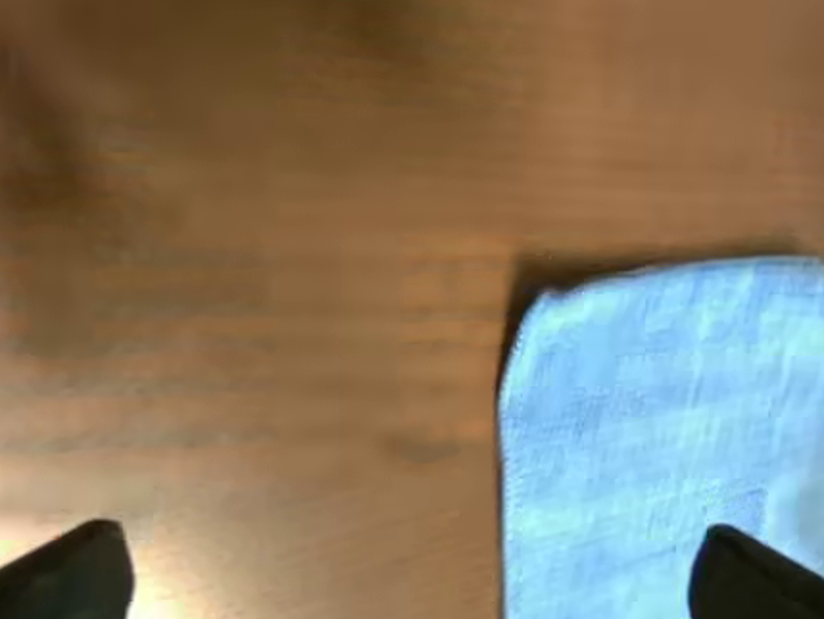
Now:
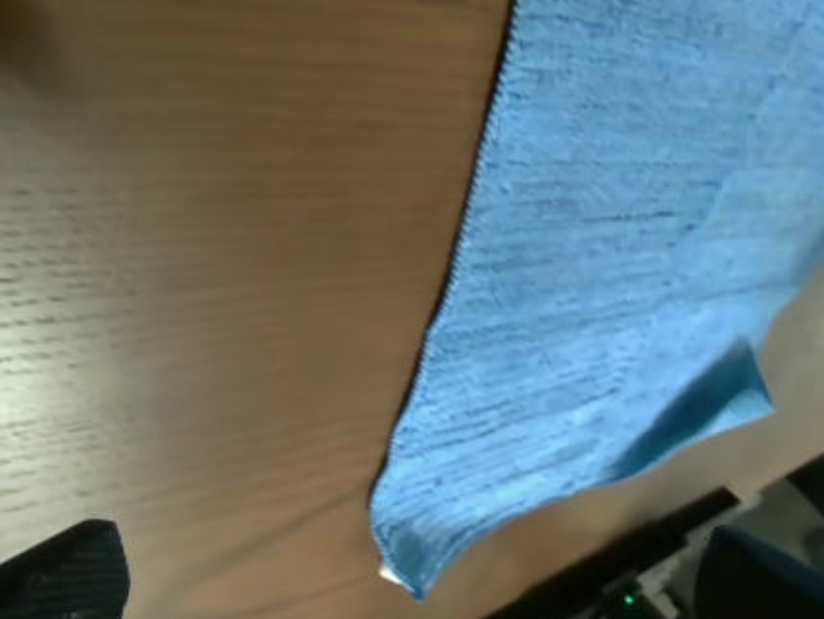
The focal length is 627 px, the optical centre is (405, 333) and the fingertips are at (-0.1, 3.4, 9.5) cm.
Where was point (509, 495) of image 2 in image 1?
out of view
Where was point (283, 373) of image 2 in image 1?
out of view
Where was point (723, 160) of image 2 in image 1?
[758, 470]
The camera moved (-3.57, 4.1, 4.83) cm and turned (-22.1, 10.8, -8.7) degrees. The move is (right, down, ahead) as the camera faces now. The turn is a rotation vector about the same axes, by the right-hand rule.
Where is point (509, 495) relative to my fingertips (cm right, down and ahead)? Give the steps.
Same point in image 1: out of view, so can't triangulate
Depth: about 34.4 cm
Right of the camera = (x - centre x) * depth / focal length = (509 - 405) * 34.4 / 627 = 5.7 cm
Down from the camera = (y - centre y) * depth / focal length = (495 - 333) * 34.4 / 627 = 8.9 cm
From the fingertips = (right, down, depth) - fingertips = (5.7, 8.9, 34.4) - (-0.1, 3.4, 9.5) = (5.8, 5.5, 24.9) cm
If I closed now, would that point be between the fingertips? no
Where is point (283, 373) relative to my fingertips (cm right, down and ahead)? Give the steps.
Same point in image 1: out of view, so can't triangulate
Depth: about 19.9 cm
Right of the camera = (x - centre x) * depth / focal length = (283 - 405) * 19.9 / 627 = -3.9 cm
Down from the camera = (y - centre y) * depth / focal length = (373 - 333) * 19.9 / 627 = 1.3 cm
From the fingertips = (right, down, depth) - fingertips = (-3.9, 1.3, 19.9) - (-0.1, 3.4, 9.5) = (-3.8, -2.1, 10.4) cm
If I closed now, would that point be between the fingertips? no
